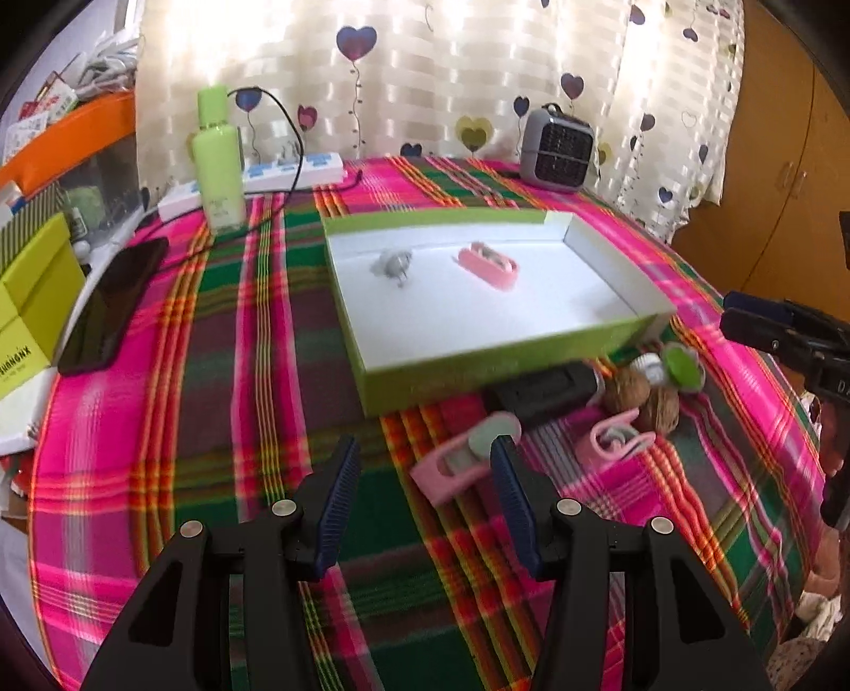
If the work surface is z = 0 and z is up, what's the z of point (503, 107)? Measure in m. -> It's 0.107 metres up.
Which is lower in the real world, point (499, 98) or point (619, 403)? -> Point (619, 403) is lower.
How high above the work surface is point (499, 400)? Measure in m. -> Its height is 0.017 metres.
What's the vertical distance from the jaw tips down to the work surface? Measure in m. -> The tips are 0.017 metres up.
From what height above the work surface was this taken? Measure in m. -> It's 0.139 metres up.
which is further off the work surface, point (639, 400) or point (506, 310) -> Point (639, 400) is higher.
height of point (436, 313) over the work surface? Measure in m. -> It's 0.000 metres up.
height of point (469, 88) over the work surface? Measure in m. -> It's 0.136 metres up.
